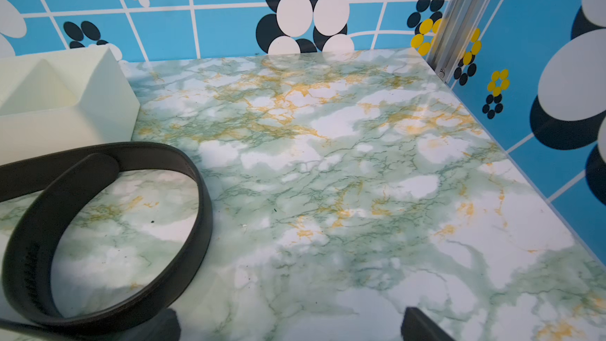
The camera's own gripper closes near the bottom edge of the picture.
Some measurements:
Question: Teleop check — nudging the hand 10 cm forward, would it still be short of the black belt at pixel [76, 172]?
Answer: yes

Question: The black belt at pixel [76, 172] is the target. How far do I shift sideways and vertically to align in cm?
Answer: 18.5 to the left / 0.7 up

